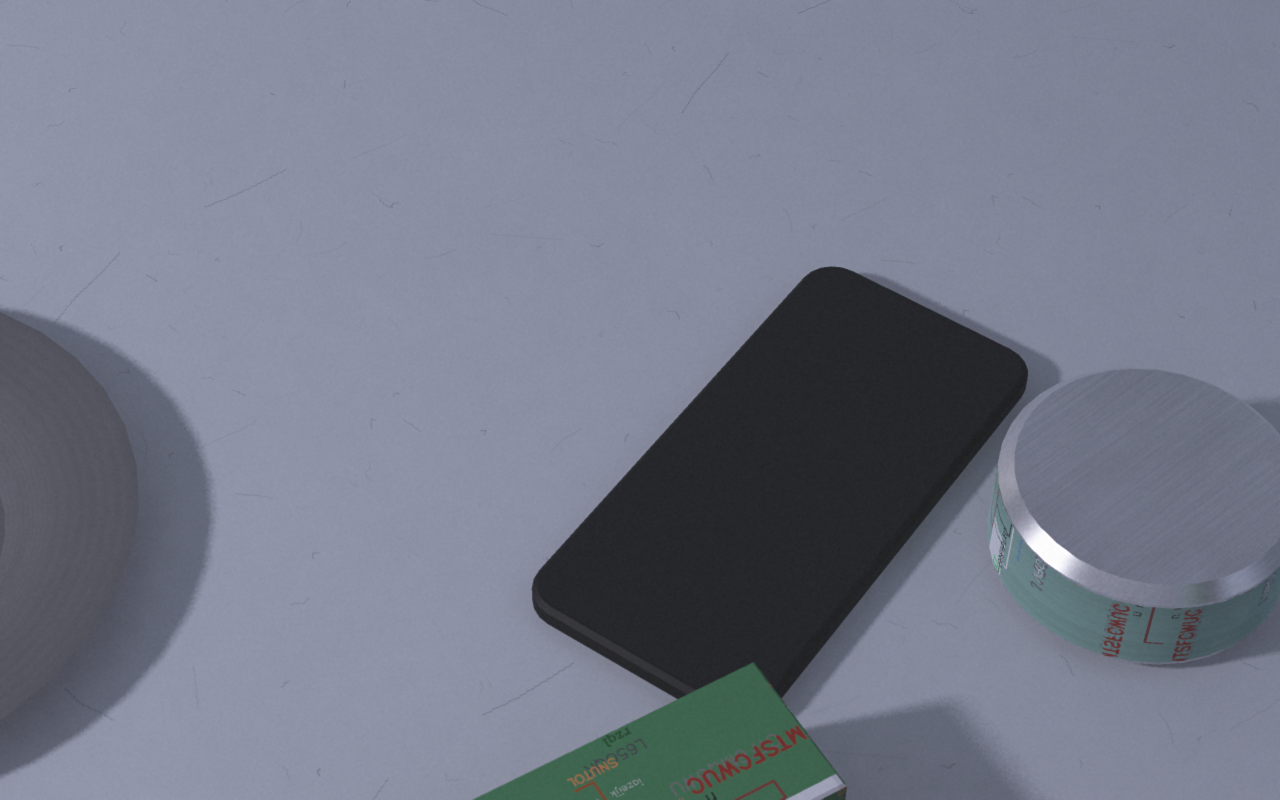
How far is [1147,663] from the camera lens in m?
0.73

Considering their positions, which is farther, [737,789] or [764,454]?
[764,454]

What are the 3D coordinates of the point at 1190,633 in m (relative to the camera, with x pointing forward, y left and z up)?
(0.721, -0.149, -0.063)

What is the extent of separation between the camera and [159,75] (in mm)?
888

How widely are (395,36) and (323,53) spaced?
2.5 cm

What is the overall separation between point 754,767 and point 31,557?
21.8 cm

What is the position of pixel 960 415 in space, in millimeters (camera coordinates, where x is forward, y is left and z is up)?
(784, -94, -5)

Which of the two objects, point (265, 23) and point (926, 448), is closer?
point (926, 448)

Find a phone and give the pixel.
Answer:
(781, 488)

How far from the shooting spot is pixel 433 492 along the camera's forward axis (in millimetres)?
773

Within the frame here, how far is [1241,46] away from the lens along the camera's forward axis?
0.90 metres

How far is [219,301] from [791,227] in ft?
0.59

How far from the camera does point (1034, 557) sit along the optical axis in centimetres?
72.4

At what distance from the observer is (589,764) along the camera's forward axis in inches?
26.34

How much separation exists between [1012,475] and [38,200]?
0.33 meters

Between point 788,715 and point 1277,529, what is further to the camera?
point 1277,529

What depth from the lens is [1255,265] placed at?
2.745ft

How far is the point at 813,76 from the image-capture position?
891 millimetres
